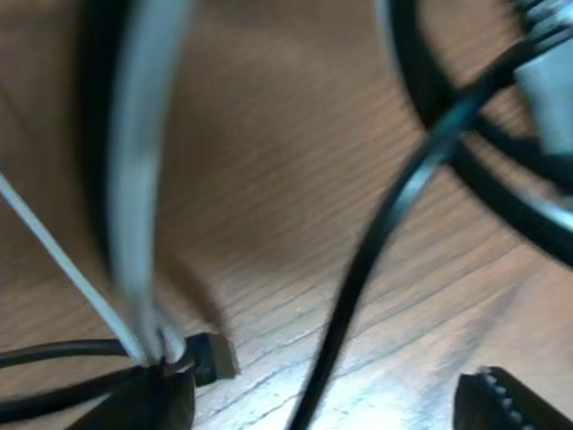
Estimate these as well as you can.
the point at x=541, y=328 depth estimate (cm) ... 20.7
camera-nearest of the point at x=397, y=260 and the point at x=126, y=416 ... point at x=126, y=416
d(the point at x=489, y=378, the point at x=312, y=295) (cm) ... 11.7
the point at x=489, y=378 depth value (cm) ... 8.5
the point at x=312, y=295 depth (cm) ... 19.9
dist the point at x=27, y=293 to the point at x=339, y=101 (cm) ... 13.5
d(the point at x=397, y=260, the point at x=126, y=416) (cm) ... 14.5
